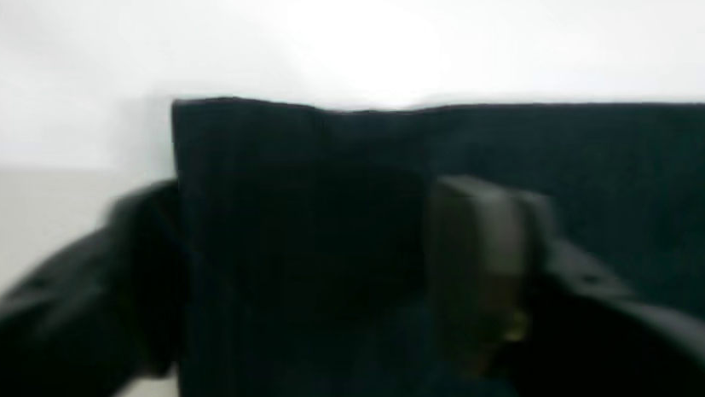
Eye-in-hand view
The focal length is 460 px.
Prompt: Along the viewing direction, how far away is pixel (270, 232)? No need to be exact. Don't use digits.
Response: one hundred fifteen millimetres

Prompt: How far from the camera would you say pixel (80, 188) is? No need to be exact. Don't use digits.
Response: one hundred twenty-two millimetres

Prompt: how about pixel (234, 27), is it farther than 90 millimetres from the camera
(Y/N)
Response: Y

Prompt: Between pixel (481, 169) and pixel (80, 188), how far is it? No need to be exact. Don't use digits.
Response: one hundred seven millimetres

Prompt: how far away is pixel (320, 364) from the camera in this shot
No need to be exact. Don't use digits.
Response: one hundred sixteen millimetres

